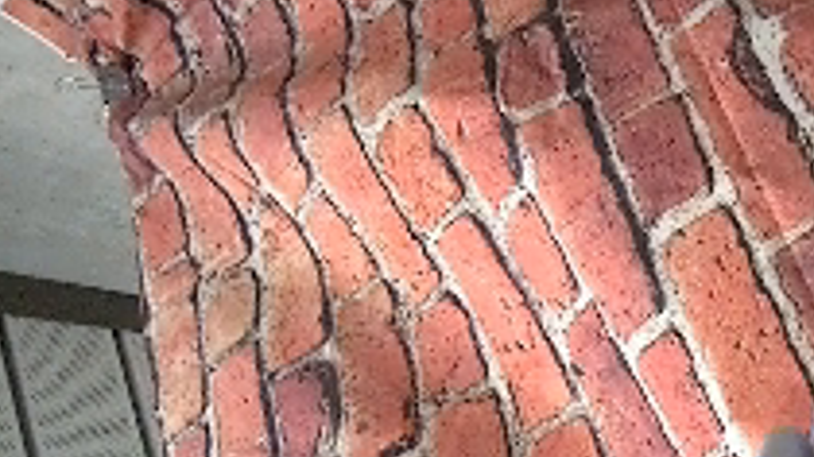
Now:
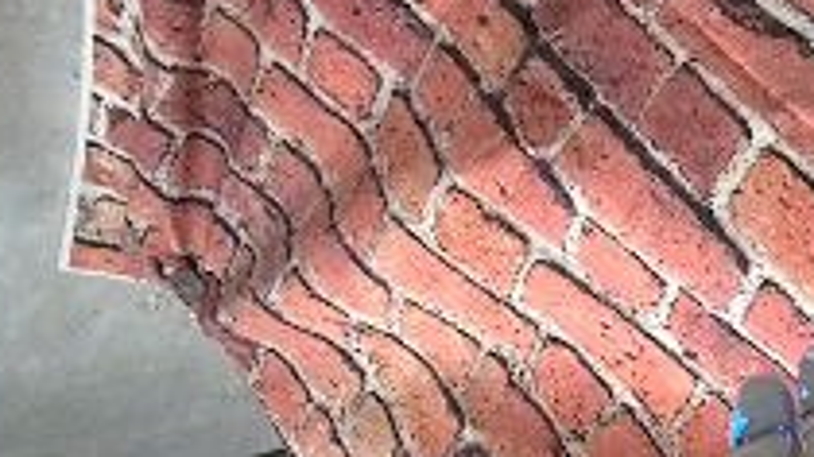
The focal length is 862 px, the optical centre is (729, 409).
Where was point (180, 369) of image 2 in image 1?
[77, 170]
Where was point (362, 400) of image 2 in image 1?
[237, 272]
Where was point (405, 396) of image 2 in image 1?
[281, 287]
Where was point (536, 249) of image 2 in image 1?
[469, 201]
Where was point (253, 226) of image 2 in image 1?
[207, 57]
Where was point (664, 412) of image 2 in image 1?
[529, 415]
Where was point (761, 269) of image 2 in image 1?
[673, 316]
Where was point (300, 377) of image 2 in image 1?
[186, 221]
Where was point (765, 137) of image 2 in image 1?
[725, 195]
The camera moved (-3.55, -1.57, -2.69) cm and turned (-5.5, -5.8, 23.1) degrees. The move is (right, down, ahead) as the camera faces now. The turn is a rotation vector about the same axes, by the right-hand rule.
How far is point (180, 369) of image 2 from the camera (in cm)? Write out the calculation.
In image 1: (77, 170)
Lens distortion: small, but non-square pixels can throw off triangulation
Estimated depth ≈ 149.0 cm
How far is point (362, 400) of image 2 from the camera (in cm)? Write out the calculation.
In image 1: (237, 272)
Lens distortion: small, but non-square pixels can throw off triangulation
Estimated depth ≈ 94.4 cm
